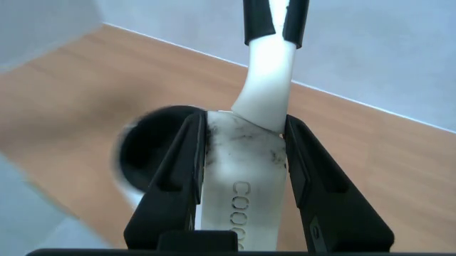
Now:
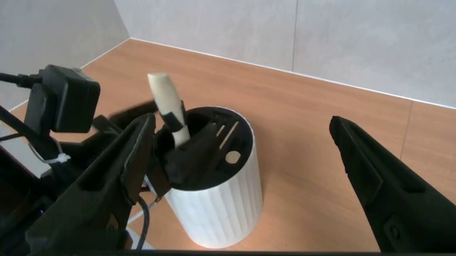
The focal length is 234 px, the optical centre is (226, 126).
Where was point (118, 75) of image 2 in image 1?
[93, 64]
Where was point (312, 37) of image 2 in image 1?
hidden
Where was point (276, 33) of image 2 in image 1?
hidden
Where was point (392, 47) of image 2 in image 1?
[371, 59]
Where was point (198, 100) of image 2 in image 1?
[177, 97]
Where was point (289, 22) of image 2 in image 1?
hidden
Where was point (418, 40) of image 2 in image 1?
[395, 55]
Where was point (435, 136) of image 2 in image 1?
[404, 147]
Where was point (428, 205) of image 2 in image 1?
on the gripper
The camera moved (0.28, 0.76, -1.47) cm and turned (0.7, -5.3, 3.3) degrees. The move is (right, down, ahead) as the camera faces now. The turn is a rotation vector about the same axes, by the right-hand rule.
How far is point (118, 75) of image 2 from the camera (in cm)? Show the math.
Same point in image 1: (93, 64)
Lens distortion: small
Without the rotation = (93, 64) rotated by (-0.7, 5.3, -3.3) degrees = (118, 77)
Disparity in y = 77 - 75 = 2 px, too small to triangulate
Depth ~ 90.6 cm
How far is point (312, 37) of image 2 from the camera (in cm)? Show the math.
Same point in image 1: hidden, so can't triangulate
Depth ~ 64.1 cm
